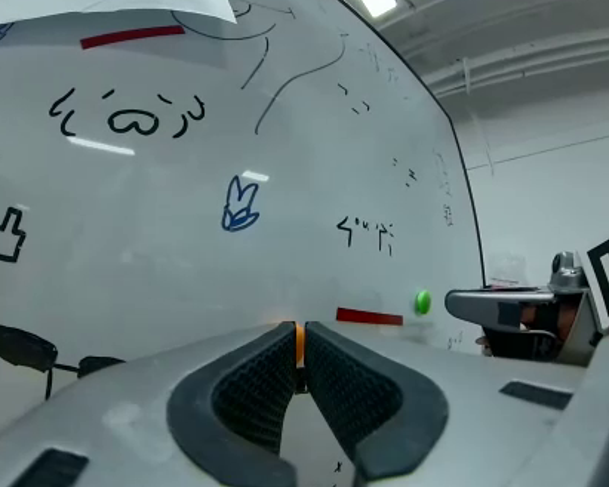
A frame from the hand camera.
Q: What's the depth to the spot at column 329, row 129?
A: I'd say 20 centimetres.
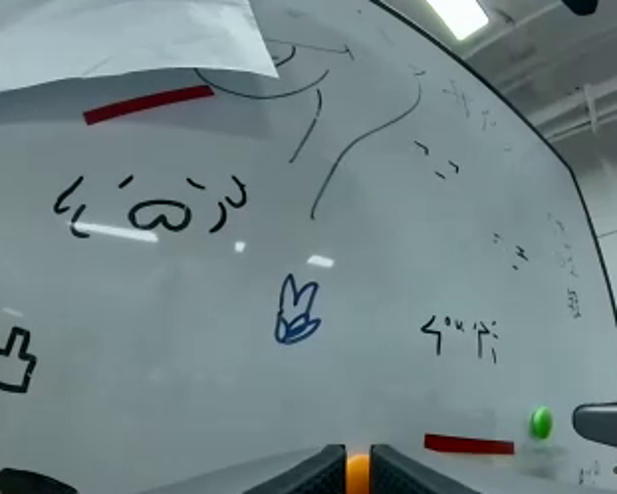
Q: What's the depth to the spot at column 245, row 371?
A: I'd say 13 centimetres.
